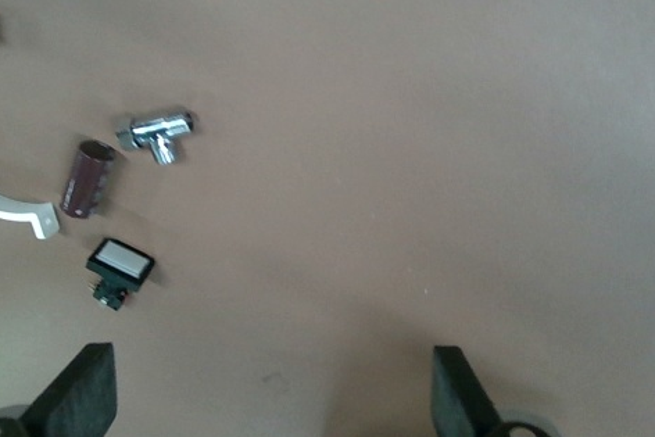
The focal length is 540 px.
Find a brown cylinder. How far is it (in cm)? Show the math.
Pixel: (95, 158)
Opposite edges: (75, 217), (100, 142)
Apparent size = √((100 − 75)² + (217 − 142)²) = 79 px
Actual size ≈ 6.7 cm
Depth = focal length × actual size ÷ apparent size = 540 × 6.7 ÷ 79 = 45.8 cm
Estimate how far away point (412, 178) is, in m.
0.431
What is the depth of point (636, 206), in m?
0.419
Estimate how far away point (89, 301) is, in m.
0.510
